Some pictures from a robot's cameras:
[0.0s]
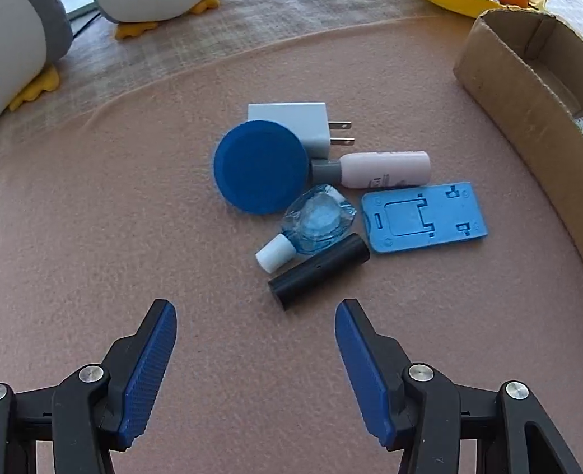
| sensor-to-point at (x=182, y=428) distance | 14cm |
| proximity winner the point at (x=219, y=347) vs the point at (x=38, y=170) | The point at (x=219, y=347) |
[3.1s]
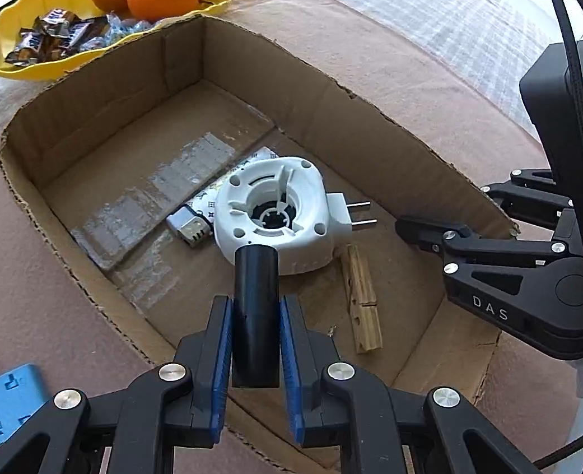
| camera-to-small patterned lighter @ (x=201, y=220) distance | 19cm |
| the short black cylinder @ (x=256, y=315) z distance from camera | 11cm |
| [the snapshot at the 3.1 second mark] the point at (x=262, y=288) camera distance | 12cm |
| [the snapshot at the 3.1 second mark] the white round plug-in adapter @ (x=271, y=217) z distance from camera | 17cm |
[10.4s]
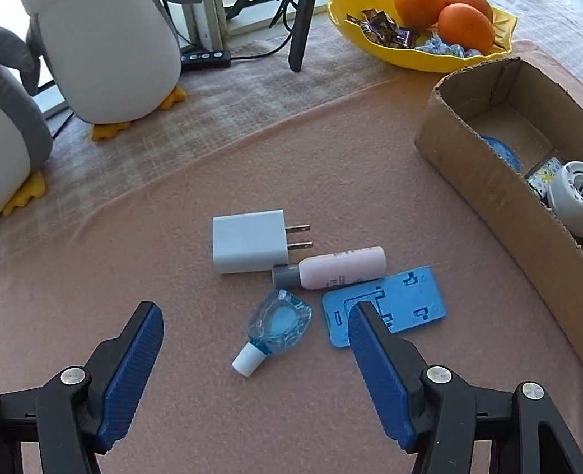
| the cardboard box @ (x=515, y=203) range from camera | 19cm |
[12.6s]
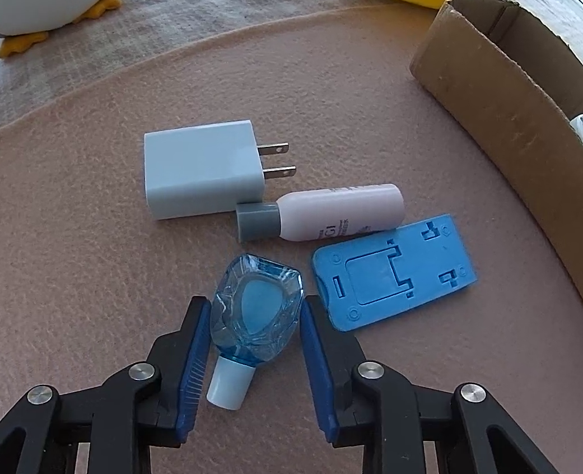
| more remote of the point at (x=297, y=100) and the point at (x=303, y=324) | The point at (x=297, y=100) |
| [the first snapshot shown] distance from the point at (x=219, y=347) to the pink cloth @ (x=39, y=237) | 13cm |
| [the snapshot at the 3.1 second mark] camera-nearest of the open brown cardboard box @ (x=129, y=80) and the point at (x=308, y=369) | The point at (x=308, y=369) |
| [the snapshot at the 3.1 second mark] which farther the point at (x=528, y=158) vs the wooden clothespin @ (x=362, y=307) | The point at (x=528, y=158) |
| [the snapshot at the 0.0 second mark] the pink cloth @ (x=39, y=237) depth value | 17cm |
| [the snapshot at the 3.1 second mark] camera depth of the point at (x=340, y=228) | 17cm |
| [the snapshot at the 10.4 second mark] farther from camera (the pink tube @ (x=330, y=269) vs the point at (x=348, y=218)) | The point at (x=348, y=218) |
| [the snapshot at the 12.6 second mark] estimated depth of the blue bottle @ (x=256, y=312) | 11cm |
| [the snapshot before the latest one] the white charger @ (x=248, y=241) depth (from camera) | 21cm |
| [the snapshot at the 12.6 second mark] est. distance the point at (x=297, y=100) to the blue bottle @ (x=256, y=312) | 12cm |
